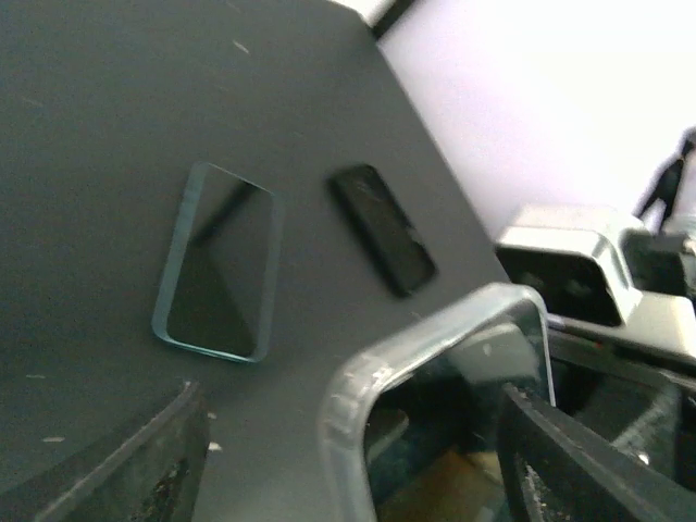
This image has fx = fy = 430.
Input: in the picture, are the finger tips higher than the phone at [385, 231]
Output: No.
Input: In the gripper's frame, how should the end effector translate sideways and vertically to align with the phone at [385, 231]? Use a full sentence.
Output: Aligning the claw with the phone at [385, 231] in the gripper frame takes 0.032 metres to the right and 0.090 metres down.
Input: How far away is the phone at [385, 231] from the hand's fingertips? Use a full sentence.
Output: From the end effector fingertips to the phone at [385, 231] it is 0.358 metres.
